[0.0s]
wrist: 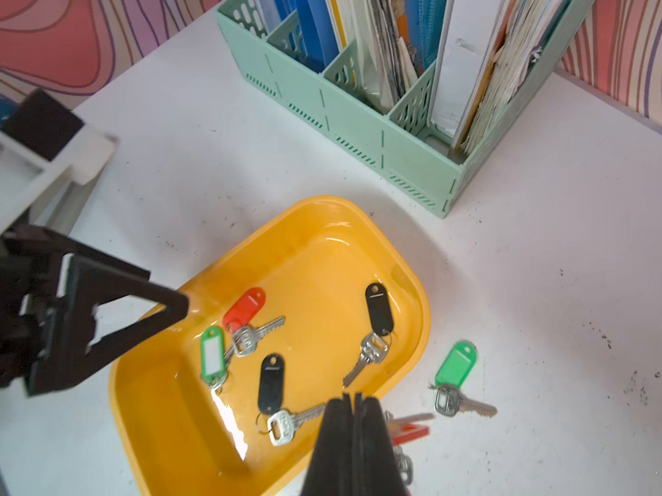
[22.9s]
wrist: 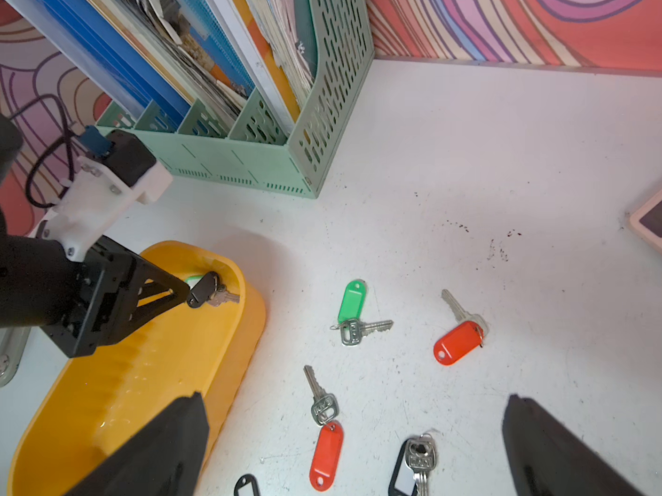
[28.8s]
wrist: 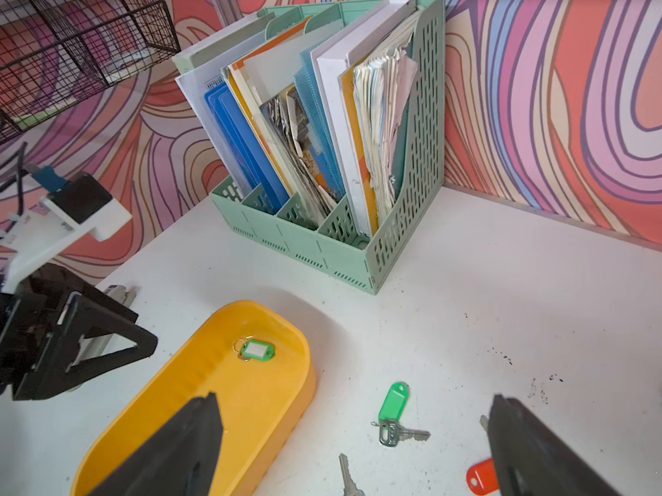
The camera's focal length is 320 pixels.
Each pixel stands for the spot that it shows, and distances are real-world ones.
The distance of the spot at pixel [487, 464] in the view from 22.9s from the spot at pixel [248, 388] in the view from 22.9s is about 9.0in.
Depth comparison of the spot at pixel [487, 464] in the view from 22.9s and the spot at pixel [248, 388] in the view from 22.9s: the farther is the spot at pixel [248, 388] in the view from 22.9s.
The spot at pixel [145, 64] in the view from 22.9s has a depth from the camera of 15.9in.
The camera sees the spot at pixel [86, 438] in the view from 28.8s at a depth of 17.5in.
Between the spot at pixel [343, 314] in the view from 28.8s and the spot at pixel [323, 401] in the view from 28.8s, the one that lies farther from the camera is the spot at pixel [343, 314] in the view from 28.8s.
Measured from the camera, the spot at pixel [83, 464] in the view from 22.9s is 13.8in away.
